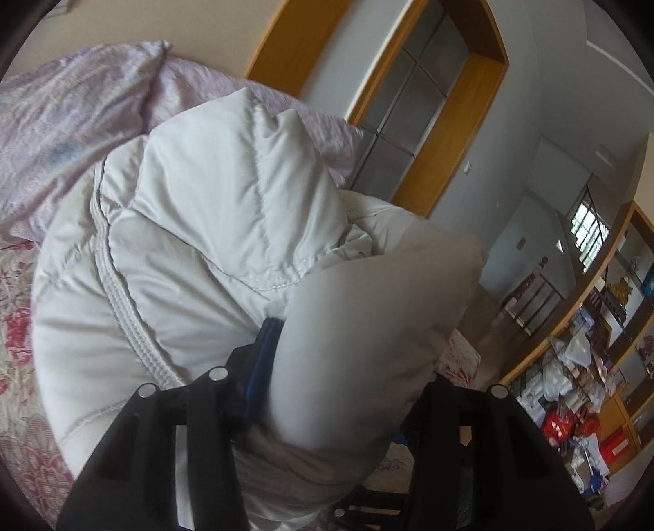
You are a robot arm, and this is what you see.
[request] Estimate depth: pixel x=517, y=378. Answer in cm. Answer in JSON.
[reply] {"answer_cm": 190.1}
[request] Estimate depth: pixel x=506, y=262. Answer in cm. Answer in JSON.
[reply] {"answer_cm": 371.7}
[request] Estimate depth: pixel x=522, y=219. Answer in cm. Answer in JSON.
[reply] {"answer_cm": 370.4}
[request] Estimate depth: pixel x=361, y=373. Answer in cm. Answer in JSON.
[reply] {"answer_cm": 6.6}
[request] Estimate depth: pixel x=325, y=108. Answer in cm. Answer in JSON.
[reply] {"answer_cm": 62.9}
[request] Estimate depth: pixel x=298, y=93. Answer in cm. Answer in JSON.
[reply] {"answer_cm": 53.9}
